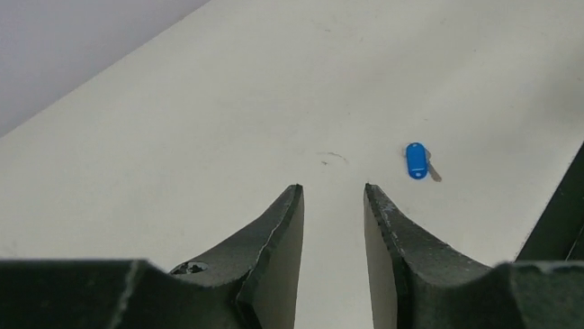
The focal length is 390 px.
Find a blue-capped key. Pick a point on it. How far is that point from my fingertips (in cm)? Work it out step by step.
Where the fingertips would meet: pixel (336, 193), depth ~ 14.9 cm
Blue-capped key: pixel (416, 150), depth ~ 46.4 cm
Ahead = object depth - fingertip depth = 46.4 - 14.9 = 31.5 cm
Right of the fingertips ~ 9.2 cm
Down from the fingertips ~ -1.2 cm
Distance = sqrt(ahead**2 + right**2 + down**2) = sqrt(31.5**2 + 9.2**2 + (-1.2)**2) = 32.8 cm
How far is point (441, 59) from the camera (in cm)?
56.6
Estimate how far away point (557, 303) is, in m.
0.03
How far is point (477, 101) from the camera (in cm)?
50.7
